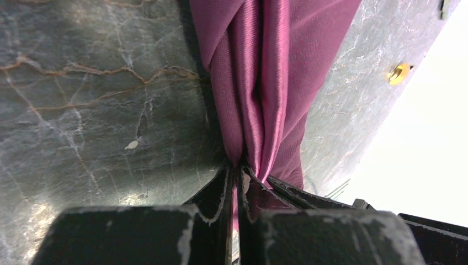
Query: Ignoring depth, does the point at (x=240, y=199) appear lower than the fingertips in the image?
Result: yes
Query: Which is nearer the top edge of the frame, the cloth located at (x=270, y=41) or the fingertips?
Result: the cloth located at (x=270, y=41)
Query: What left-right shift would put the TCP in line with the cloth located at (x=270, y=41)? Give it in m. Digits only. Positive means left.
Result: -0.017
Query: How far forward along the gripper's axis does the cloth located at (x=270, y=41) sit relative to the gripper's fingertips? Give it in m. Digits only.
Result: 0.018
